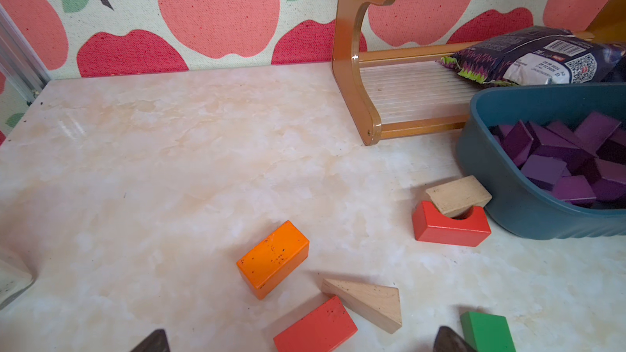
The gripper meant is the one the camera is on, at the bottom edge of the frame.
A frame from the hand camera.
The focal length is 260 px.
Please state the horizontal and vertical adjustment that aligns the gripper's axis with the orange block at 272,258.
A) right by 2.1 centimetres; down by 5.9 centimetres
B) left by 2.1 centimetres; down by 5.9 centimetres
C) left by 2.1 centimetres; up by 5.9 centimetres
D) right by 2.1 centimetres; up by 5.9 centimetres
B
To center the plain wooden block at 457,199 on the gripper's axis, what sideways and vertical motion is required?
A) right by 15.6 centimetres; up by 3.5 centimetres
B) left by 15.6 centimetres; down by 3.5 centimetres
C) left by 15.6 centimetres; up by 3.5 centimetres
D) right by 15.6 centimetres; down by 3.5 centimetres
D
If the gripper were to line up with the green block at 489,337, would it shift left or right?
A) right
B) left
A
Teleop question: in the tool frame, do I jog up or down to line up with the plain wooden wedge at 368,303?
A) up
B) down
B
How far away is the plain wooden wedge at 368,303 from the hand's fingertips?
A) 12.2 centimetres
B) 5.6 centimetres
A
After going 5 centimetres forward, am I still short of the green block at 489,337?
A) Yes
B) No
A
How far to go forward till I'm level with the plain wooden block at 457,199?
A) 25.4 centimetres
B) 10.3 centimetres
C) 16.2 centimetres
C
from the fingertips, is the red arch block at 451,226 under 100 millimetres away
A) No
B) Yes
A
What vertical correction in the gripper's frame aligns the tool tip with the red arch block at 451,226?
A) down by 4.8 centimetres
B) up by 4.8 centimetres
A
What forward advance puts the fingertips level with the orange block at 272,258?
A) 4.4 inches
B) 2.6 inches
A
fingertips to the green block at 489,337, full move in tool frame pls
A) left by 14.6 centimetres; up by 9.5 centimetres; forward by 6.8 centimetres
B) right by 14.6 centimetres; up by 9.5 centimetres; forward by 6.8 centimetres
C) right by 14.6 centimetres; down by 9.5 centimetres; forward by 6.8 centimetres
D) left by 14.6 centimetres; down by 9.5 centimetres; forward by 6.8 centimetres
C
